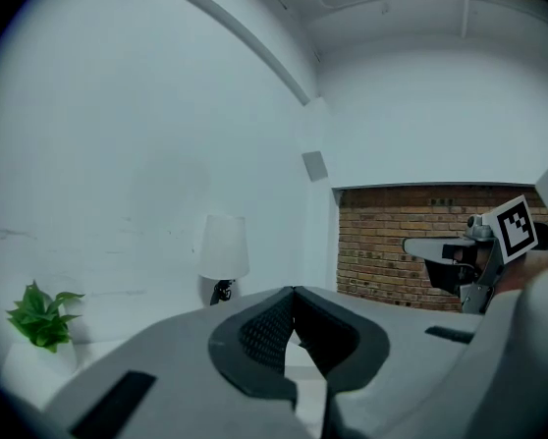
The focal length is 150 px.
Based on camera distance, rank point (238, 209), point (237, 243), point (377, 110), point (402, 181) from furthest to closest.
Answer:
1. point (377, 110)
2. point (402, 181)
3. point (238, 209)
4. point (237, 243)

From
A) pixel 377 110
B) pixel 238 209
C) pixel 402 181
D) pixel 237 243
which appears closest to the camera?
pixel 237 243

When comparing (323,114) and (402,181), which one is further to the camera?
(323,114)

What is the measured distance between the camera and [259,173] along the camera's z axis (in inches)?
28.20

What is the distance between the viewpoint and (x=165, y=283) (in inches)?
15.95

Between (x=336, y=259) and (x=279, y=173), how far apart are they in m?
0.853

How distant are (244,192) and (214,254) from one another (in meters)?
0.336

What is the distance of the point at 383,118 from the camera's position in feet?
2.641

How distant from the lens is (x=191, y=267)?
18.64 inches

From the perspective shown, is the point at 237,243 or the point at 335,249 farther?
the point at 335,249

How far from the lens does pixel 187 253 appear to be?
46.5cm

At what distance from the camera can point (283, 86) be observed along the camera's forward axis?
836mm

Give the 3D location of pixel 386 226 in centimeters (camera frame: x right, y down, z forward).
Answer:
(84.6, 5.7, 94.1)

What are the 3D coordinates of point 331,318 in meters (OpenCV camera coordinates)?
(0.028, 0.051, 0.065)

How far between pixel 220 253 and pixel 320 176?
94.2 cm

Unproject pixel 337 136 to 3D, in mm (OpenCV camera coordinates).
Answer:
(502, -680, 1035)

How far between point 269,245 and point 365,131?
3.551 ft

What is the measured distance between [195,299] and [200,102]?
0.726 meters

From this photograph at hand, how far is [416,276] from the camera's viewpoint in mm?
762

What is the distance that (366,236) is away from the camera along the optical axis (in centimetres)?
103.2

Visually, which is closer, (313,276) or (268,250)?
(268,250)

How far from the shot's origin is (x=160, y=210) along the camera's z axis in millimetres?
401

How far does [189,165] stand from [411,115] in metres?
1.419
